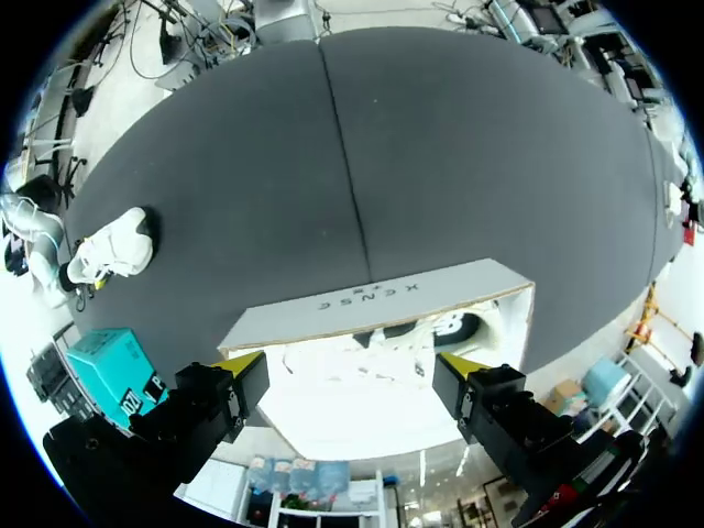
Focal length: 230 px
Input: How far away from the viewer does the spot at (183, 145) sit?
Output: 24.4cm
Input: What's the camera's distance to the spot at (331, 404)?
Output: 25.8cm
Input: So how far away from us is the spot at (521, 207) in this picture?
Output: 27.4cm
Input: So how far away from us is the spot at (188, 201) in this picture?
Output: 27.3cm
